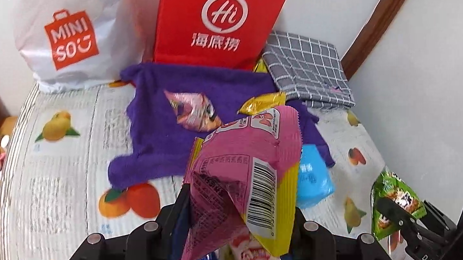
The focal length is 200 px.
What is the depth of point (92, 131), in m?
0.25
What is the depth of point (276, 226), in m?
0.07
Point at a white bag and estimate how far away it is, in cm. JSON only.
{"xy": [75, 33], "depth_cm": 20.6}
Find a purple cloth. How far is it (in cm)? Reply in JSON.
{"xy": [161, 143], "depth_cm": 26.9}
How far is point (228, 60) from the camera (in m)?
0.40
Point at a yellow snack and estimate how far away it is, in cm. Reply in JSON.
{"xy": [257, 104], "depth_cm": 35.7}
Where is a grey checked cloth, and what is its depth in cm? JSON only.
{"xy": [305, 68], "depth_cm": 48.5}
